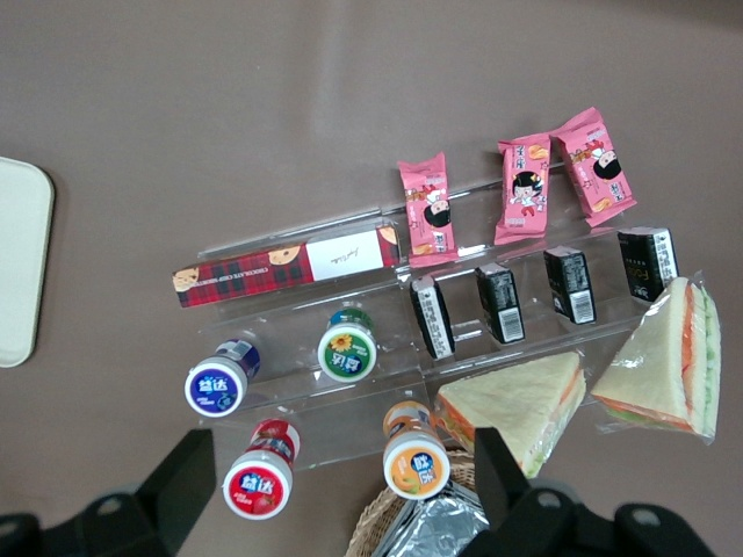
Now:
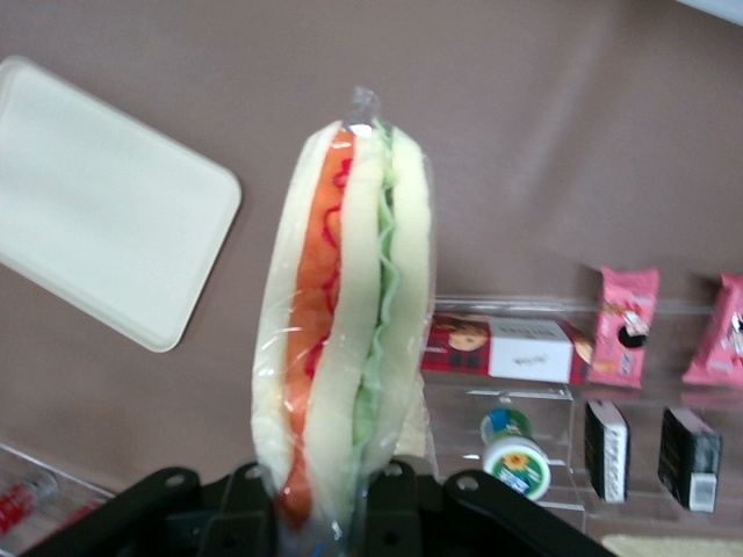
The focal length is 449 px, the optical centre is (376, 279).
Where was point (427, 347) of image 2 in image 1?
[250, 271]
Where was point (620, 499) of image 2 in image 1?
[448, 352]
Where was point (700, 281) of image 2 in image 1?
[493, 156]
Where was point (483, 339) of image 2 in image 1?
[298, 248]
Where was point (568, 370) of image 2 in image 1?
[380, 255]
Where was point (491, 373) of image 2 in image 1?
[315, 278]
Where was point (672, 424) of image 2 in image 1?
[479, 276]
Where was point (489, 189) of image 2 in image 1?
[288, 121]
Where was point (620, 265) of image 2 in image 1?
[420, 158]
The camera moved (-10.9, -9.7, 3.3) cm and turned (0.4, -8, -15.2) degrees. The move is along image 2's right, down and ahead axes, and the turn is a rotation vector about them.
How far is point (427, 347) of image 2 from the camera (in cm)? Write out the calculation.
Same point in image 1: (250, 271)
Lens distortion: small
Corrected for the turn = (250, 271) rotated by (-0.4, 8, 15.2) degrees = (321, 251)
Disparity in x = 321 - 427 = -106 px
Pixels from centre = 321 - 376 = -55 px
Depth = (focal length * move right - pixels from centre * move ahead) / disparity = (449 * (-10.9) - (-55) * 3.3) / (-106) = (-4894.1 - (-181.5)) / (-106) = -4712.6 / (-106) = 44.5 cm
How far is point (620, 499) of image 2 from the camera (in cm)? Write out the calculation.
Same point in image 1: (448, 352)
Lens distortion: small
Corrected for the turn = (448, 352) rotated by (-0.4, 8, 15.2) degrees = (490, 383)
Disparity in x = 490 - 620 = -130 px
Pixels from centre = 490 - 376 = 114 px
Depth = (focal length * move right - pixels from centre * move ahead) / disparity = (449 * (-10.9) - 114 * 3.3) / (-130) = (-4894.1 - 376.2) / (-130) = -5270.3 / (-130) = 40.5 cm
